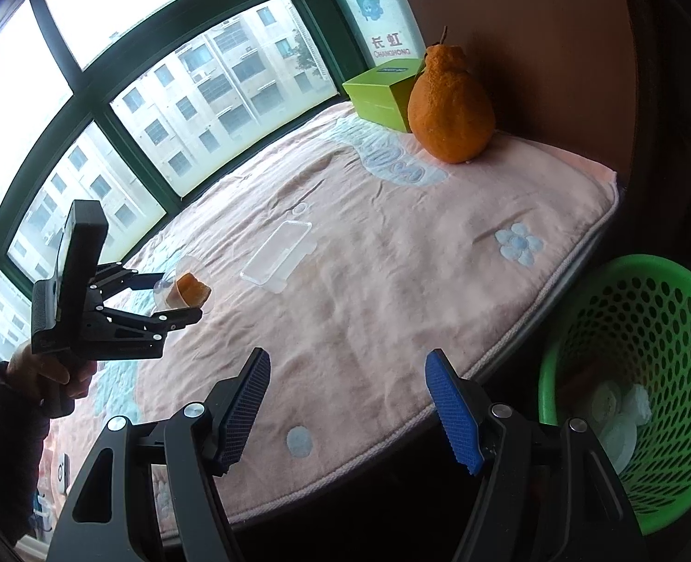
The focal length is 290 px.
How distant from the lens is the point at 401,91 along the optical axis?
354 millimetres

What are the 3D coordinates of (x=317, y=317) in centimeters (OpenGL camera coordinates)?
(-2.5, -3.2, -25.2)

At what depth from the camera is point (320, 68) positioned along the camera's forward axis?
662mm

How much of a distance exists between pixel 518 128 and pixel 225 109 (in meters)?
0.699

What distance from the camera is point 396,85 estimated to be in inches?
13.61

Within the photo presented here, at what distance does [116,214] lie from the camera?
61.0 cm

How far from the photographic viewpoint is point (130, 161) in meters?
0.531

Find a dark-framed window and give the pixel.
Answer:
(160, 120)

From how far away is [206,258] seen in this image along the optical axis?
42.2 centimetres

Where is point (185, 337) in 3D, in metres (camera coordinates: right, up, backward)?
(-0.207, -0.073, -0.323)

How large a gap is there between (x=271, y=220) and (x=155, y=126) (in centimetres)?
52.6

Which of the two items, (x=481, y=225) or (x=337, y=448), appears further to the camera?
(x=481, y=225)

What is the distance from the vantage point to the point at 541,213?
0.212 m

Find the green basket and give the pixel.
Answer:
[632, 351]

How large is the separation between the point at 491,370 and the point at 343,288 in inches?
5.77

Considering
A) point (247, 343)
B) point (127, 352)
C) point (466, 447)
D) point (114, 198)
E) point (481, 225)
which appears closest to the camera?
point (466, 447)

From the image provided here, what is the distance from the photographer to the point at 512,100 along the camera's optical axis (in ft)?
0.834

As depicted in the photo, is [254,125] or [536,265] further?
[254,125]

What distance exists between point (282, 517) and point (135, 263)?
0.719 m
